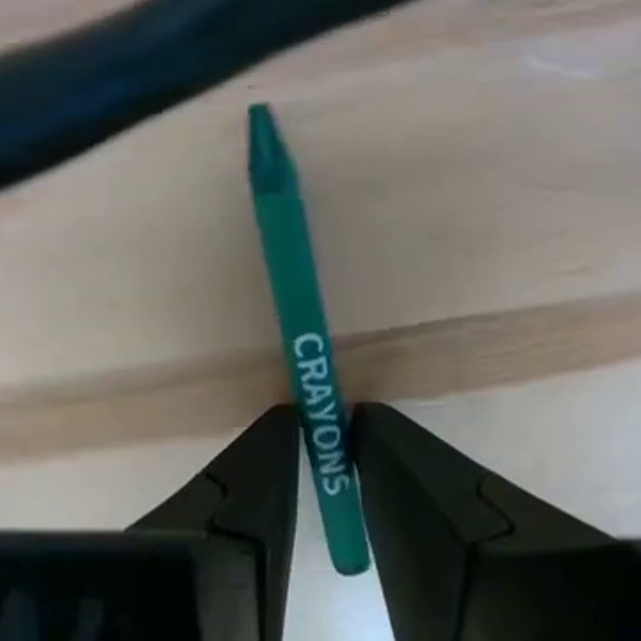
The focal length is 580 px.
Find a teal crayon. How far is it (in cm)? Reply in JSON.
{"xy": [282, 216], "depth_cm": 8.9}
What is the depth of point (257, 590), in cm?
5.0
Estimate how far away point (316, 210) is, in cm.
9.1
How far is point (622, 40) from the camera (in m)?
0.08
